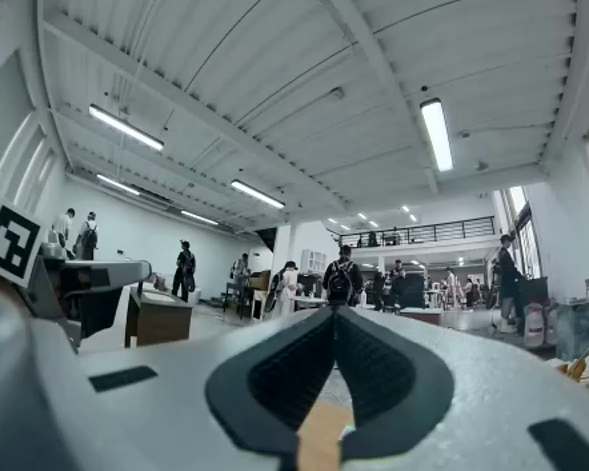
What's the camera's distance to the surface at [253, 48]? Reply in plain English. Estimated at 4.4 feet.
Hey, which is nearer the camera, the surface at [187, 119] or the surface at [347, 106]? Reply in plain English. The surface at [347, 106] is closest.
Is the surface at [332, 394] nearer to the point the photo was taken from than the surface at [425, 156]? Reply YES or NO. YES
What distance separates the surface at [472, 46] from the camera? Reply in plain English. 2.5 feet or so.
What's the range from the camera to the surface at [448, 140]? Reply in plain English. I'd say 5.0 feet.
